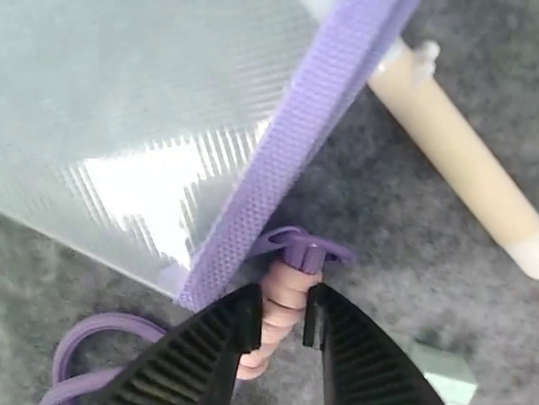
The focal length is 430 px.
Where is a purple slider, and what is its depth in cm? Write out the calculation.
Pixel: (305, 252)
Edges: (297, 269), (308, 232)
Apparent size = sqrt((308 - 297)**2 + (269 - 232)**2) = 39 px
Physical size ~ 1.1 cm
Depth = focal length * physical size / apparent size = 430 * 1.1 / 39 = 12.1 cm
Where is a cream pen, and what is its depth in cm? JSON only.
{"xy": [461, 162], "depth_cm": 10.8}
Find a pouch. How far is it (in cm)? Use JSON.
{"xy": [120, 114], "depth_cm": 11.9}
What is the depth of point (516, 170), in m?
0.115
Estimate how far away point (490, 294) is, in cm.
12.6
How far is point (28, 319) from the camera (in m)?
0.142
